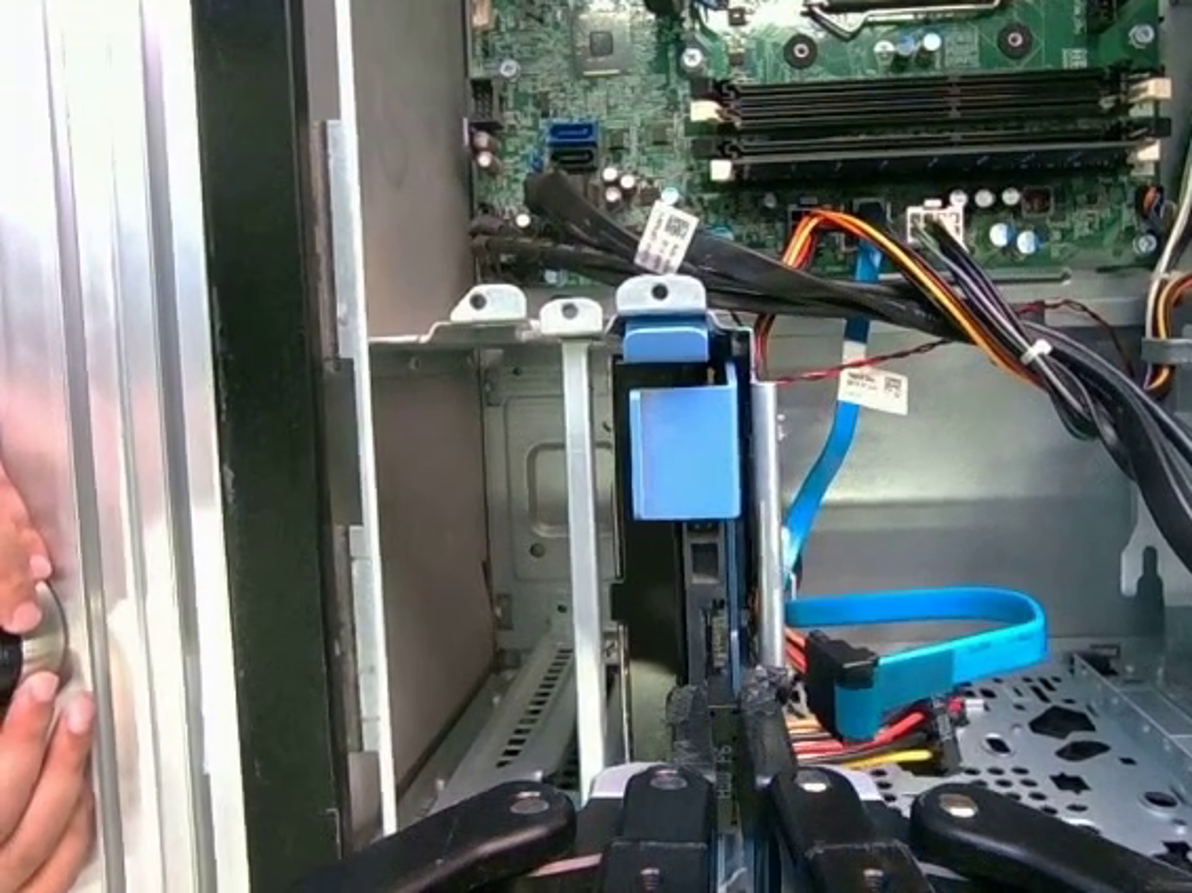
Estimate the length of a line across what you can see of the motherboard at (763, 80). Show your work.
Actual size ~ 23.6 cm
Endpoints: (470, 80), (1165, 80)
Apparent size = 1165 - 470 = 695 px
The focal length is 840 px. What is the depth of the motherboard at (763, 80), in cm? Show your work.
Depth = focal length * actual size / apparent size = 840 * 23.6 / 695 = 28.5 cm
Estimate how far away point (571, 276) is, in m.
0.305
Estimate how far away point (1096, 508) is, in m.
0.318
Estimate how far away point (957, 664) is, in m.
0.166
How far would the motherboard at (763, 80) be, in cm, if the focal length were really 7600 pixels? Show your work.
Depth = focal length * actual size / apparent size = 7600 * 23.6 / 695 = 258.1 cm
